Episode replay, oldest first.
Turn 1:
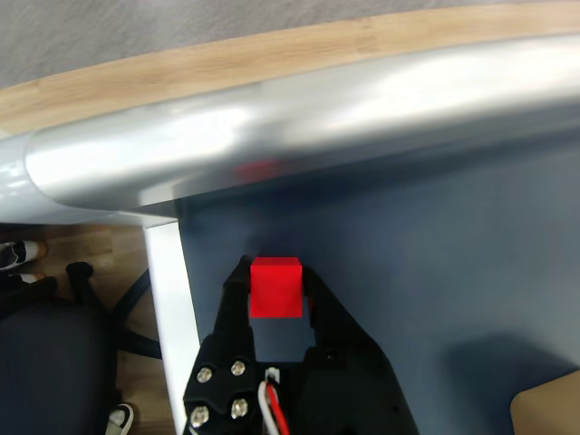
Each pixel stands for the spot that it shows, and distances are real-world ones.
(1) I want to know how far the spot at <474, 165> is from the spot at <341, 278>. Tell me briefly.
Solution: Roughly 12.7 centimetres.
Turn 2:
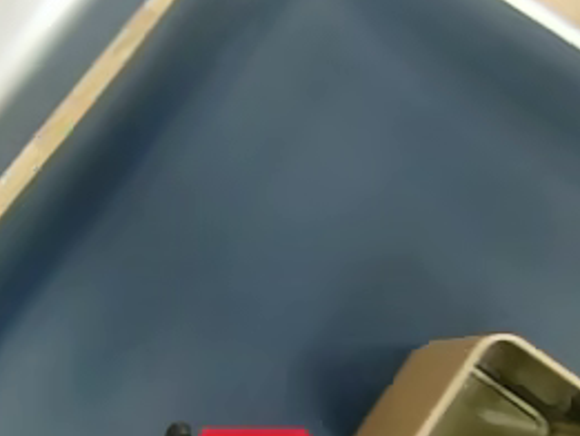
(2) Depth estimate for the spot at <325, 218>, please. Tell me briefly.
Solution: Roughly 25.3 centimetres from the viewpoint.
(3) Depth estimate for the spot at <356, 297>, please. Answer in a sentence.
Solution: It's roughly 24.4 centimetres from the lens.
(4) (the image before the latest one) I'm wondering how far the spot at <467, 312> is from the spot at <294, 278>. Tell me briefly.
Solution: Straight line: 12.5 centimetres.
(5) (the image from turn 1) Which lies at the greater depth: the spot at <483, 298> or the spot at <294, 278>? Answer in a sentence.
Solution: The spot at <483, 298> is the more distant one.
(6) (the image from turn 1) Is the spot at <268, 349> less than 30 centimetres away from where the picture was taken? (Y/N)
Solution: Y
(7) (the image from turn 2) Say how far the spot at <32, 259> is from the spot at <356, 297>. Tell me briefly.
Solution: 14.7 centimetres
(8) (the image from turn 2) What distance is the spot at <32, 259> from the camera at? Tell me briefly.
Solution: Maybe 24.3 centimetres.
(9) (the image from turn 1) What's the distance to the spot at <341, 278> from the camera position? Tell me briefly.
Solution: 15.3 centimetres or so.
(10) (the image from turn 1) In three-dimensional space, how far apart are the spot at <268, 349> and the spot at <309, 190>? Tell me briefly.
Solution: Roughly 11.3 centimetres in a straight line.
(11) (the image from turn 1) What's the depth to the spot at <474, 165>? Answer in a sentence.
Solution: It's 16.1 centimetres away.
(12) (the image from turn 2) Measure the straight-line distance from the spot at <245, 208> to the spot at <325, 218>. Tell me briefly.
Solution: Around 3.7 centimetres, point to point.
